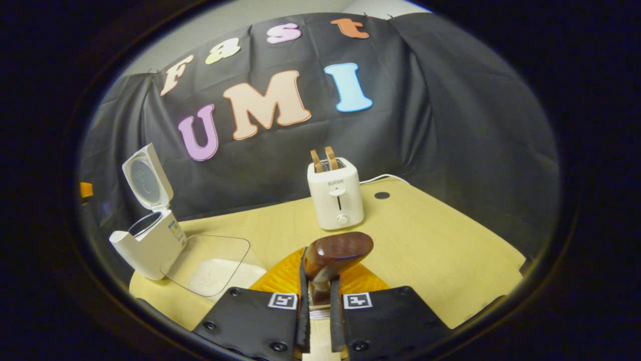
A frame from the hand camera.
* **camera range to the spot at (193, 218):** 187 millimetres
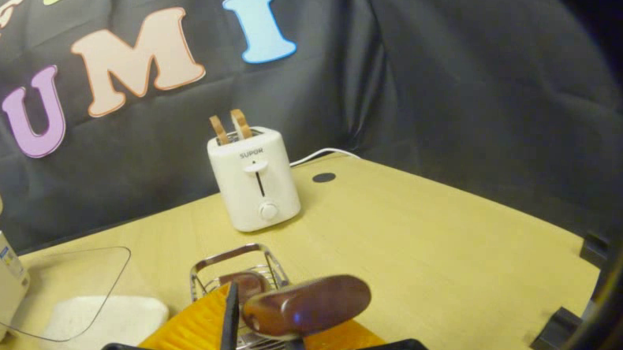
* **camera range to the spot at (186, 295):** 69 millimetres
